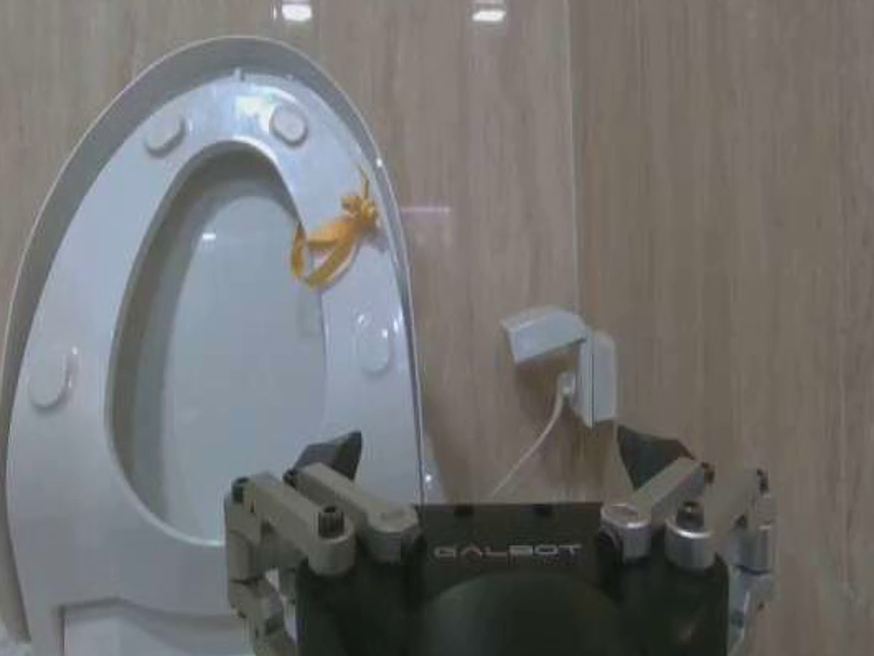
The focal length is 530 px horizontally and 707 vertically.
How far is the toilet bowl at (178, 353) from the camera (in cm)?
50.5
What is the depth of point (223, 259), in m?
0.572
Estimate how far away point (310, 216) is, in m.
0.543
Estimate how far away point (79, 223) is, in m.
0.525
